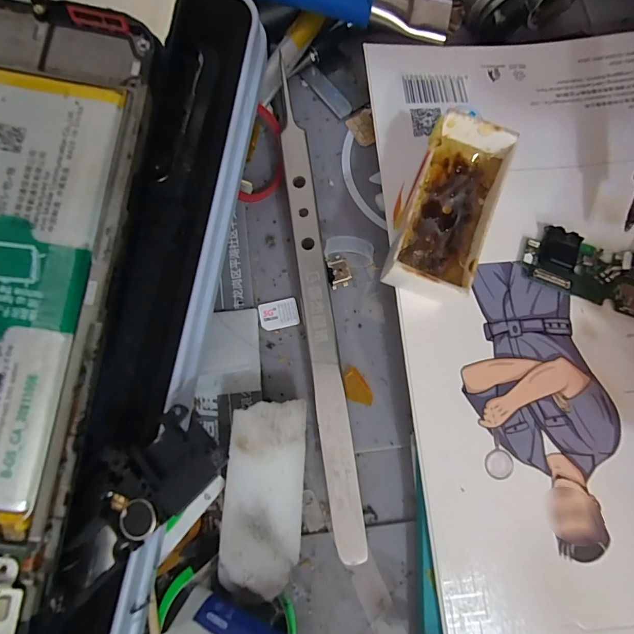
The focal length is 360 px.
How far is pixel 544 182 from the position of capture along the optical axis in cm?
11.5

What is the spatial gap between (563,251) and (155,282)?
11.6 centimetres

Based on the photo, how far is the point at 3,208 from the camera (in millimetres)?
77

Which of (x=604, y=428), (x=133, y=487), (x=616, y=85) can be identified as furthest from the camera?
(x=616, y=85)

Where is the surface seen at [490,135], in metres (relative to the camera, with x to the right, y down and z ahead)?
(0.047, -0.049, 0.097)

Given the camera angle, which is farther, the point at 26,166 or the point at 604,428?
the point at 604,428

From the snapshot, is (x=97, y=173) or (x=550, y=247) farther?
(x=550, y=247)

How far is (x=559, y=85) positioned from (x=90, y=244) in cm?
15.4

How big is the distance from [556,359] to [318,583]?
93 millimetres

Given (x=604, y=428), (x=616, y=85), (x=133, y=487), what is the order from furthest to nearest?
(x=616, y=85) → (x=604, y=428) → (x=133, y=487)

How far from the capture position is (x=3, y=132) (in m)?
0.079

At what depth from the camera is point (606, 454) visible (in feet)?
0.325

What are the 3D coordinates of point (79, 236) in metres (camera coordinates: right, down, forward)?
(-0.051, -0.017, 0.078)

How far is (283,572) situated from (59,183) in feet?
0.347

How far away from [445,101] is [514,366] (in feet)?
0.287

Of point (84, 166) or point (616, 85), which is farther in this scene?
point (616, 85)

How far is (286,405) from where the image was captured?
0.334ft

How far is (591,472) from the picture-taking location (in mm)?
99

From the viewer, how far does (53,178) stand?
0.079 meters

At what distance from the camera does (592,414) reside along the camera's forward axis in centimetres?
10.1

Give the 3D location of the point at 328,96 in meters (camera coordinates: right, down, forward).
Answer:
(0.004, -0.081, 0.133)

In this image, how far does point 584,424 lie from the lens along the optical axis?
10.1cm

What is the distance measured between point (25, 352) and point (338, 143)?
11.2 centimetres
